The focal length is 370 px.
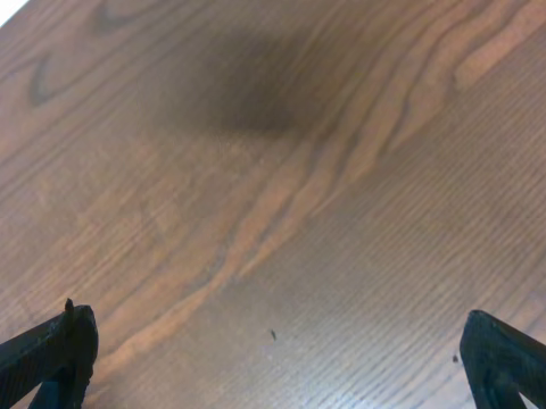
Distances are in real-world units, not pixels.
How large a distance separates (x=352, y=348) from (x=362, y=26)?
250 millimetres

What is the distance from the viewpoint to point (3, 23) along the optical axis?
36.8 cm

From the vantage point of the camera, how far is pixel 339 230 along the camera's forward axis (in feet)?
0.915

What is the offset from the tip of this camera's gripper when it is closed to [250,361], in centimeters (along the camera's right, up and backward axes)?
(-1.8, -8.5, -18.5)

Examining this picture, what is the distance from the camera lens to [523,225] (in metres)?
0.253

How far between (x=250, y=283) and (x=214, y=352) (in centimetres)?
6.1

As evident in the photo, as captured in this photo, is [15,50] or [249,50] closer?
[249,50]

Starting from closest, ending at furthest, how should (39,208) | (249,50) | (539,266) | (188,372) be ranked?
(539,266) < (188,372) < (249,50) < (39,208)

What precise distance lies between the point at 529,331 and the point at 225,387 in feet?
0.720

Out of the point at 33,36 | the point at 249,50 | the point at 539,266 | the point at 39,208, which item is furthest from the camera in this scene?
the point at 33,36

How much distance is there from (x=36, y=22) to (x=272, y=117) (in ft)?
0.857

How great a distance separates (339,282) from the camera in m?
0.274

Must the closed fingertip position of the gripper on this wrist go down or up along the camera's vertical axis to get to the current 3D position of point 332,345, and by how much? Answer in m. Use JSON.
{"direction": "down", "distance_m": 0.069}

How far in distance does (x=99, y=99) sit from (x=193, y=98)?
0.301ft

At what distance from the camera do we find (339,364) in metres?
0.267

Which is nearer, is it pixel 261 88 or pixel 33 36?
pixel 261 88

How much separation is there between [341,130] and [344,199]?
55 mm

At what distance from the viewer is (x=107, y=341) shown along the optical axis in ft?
1.002

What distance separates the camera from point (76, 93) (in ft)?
1.120

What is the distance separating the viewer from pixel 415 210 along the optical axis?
269mm

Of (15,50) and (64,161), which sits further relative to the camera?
(15,50)

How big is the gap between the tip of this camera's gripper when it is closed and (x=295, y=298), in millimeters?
189

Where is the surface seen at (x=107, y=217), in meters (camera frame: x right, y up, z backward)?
(-0.142, -0.011, -0.319)

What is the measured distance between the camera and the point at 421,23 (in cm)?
28.6

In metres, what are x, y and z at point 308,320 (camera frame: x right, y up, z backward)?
(0.027, -0.087, -0.275)

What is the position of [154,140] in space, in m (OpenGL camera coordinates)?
(-0.102, 0.055, -0.319)

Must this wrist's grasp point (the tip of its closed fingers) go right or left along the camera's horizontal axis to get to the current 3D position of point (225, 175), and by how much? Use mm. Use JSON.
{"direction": "left", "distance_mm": 40}
